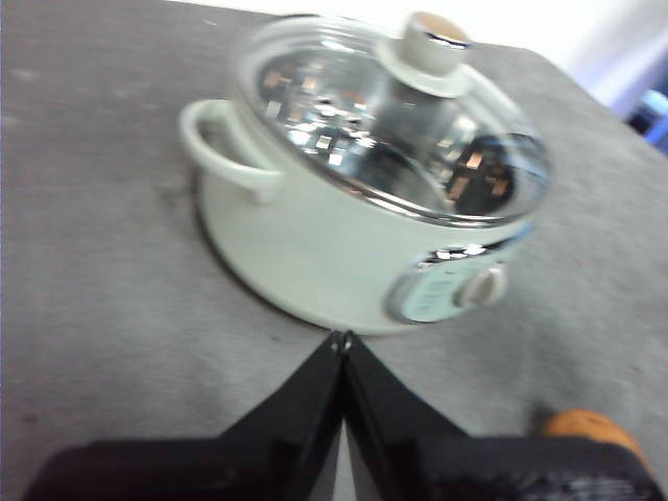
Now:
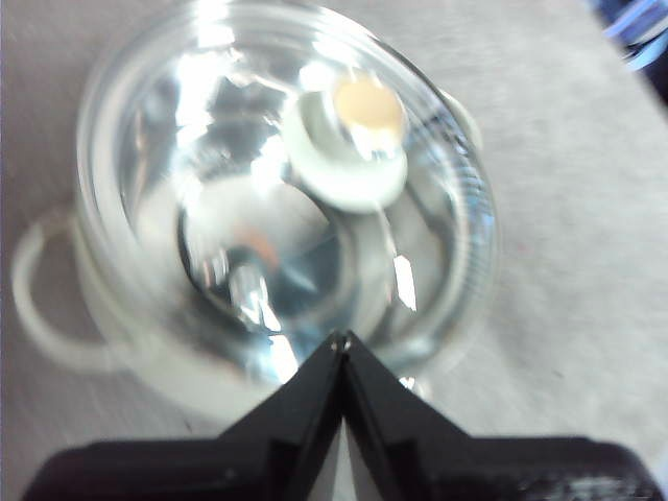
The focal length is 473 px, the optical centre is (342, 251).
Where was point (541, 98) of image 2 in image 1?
[579, 164]
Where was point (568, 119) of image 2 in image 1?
[607, 180]
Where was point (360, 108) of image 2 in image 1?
[436, 23]
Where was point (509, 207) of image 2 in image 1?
[564, 232]
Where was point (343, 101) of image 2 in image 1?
[424, 18]
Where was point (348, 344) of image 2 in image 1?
on the gripper
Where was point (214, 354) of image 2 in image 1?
[329, 180]
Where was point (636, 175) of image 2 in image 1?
out of view
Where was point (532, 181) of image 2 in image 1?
[582, 217]
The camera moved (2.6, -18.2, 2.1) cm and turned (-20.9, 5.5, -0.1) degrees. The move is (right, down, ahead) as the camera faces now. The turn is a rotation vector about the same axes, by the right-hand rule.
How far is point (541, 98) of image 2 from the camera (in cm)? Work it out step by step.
Match in image 1: (579, 164)
Lens distortion: small
Without the rotation = (579, 164) rotated by (20.9, -5.5, 0.1) degrees = (554, -27)
Parallax in y = -27 - 98 = -125 px
Pixels from centre = -27 - 251 = -278 px
Depth = (focal length * move down - pixels from centre * move ahead) / parallax = (473 * (-18.2) - (-278) * 2.1) / (-125) = (-8608.6 - (-583.8)) / (-125) = -8024.8 / (-125) = 64.2 cm
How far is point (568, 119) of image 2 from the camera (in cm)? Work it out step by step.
Match in image 1: (607, 180)
Lens distortion: small
Without the rotation = (607, 180) rotated by (20.9, -5.5, 0.1) degrees = (580, -6)
Parallax in y = -6 - 119 = -125 px
Pixels from centre = -6 - 251 = -257 px
Depth = (focal length * move down - pixels from centre * move ahead) / parallax = (473 * (-18.2) - (-257) * 2.1) / (-125) = (-8608.6 - (-539.7)) / (-125) = -8068.9 / (-125) = 64.6 cm
